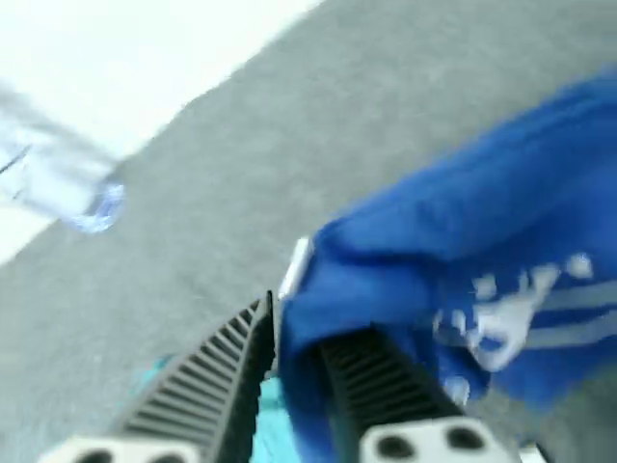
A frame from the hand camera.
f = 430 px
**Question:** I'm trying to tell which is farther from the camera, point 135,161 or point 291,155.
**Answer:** point 135,161

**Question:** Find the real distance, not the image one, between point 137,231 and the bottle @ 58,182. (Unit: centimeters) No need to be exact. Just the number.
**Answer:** 9

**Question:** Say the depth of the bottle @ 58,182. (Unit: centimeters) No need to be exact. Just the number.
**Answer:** 44

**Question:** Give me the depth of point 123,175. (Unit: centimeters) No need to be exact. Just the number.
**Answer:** 50

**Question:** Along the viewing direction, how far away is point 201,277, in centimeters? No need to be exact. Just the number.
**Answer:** 40

